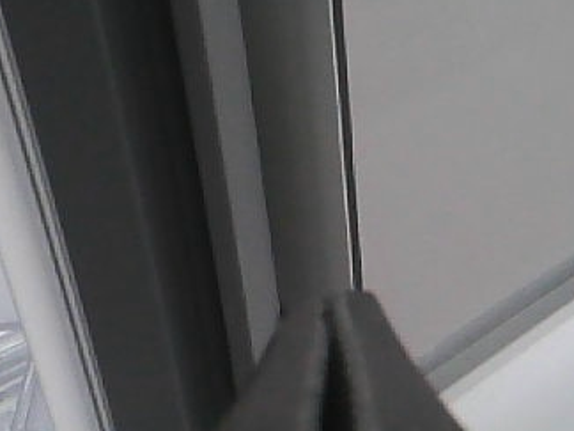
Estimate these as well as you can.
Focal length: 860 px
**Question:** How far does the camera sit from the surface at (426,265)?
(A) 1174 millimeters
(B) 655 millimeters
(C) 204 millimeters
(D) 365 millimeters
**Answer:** A

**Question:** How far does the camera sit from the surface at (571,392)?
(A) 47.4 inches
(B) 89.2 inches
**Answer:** A

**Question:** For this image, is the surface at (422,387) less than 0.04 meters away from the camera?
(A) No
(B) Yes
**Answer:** A

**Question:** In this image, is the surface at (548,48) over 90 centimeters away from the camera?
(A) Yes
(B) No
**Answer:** A

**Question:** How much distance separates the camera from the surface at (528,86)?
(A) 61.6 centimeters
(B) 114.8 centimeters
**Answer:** B

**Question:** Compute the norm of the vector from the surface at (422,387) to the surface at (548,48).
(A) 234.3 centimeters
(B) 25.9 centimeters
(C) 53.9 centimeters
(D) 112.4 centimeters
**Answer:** D

